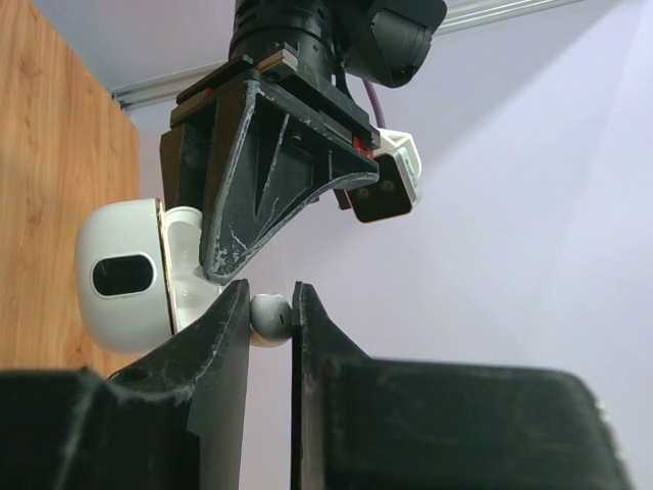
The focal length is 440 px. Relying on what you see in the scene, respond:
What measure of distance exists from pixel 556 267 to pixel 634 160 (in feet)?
0.68

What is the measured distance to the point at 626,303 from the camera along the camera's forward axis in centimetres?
61.6

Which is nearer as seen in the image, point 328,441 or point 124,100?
point 328,441

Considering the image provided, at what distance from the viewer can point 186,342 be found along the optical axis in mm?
90

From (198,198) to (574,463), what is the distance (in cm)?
18.0

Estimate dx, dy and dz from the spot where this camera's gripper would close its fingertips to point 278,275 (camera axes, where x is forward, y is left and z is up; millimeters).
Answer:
(515, 54, -28)

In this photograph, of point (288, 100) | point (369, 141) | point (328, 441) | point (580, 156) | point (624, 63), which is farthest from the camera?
point (624, 63)

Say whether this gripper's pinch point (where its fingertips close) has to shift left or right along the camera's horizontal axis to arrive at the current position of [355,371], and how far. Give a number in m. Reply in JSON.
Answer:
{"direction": "right", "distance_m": 0.023}

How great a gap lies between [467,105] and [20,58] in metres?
0.64

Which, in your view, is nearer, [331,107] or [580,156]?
[331,107]

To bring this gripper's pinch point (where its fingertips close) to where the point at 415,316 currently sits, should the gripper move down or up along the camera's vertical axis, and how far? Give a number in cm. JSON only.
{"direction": "down", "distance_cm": 8.3}

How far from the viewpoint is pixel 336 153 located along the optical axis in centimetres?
22.2

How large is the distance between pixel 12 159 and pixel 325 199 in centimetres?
42.5

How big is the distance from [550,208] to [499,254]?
0.10 m

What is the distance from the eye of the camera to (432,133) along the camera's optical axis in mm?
722

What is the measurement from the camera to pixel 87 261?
0.14 metres

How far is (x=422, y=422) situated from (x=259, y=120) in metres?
0.17

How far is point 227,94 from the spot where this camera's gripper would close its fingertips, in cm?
9.0

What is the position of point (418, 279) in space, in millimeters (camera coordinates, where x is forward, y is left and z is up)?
(646, -131, -49)

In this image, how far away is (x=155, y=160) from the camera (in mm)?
752

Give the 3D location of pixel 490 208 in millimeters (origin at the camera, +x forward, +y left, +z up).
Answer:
(673, -240, 54)

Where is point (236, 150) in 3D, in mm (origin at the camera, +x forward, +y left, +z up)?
(173, 36, 38)

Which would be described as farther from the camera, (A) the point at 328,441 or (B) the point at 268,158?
(B) the point at 268,158

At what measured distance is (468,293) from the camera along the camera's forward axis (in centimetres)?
63.4

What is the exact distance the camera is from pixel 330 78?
235 millimetres

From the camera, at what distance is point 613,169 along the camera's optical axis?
679mm

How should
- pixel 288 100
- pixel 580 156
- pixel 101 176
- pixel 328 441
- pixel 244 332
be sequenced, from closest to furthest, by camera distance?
pixel 328 441, pixel 244 332, pixel 288 100, pixel 101 176, pixel 580 156
